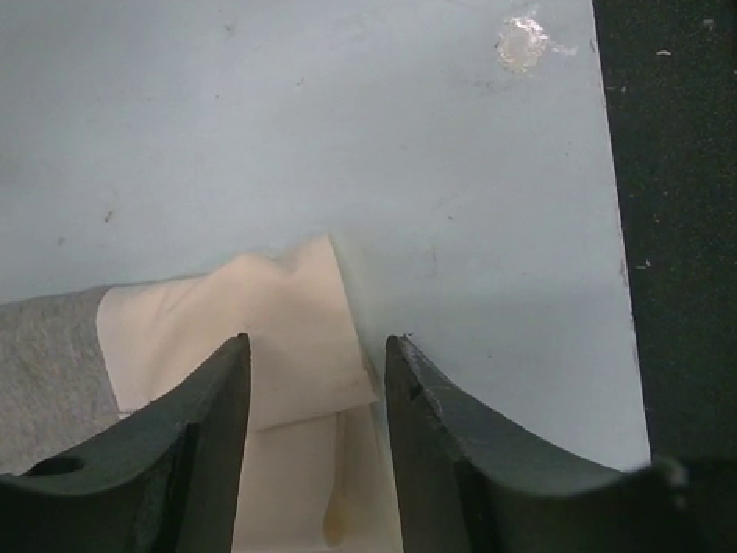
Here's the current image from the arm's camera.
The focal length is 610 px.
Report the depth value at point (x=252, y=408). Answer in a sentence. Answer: Point (x=252, y=408) sits about 6.3in away.
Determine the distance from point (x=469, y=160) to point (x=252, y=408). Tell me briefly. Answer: roughly 3.3in
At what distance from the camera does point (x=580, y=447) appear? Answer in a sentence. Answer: I'd say 5.7in.
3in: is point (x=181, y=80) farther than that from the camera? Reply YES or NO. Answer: YES
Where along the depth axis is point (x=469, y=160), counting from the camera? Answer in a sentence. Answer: It's 5.7in away.
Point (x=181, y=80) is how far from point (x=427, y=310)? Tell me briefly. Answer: Just about 3.6in.
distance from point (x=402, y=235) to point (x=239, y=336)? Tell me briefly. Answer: Roughly 1.8in in a straight line.
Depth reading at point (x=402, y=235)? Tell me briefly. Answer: Roughly 5.9in from the viewpoint.
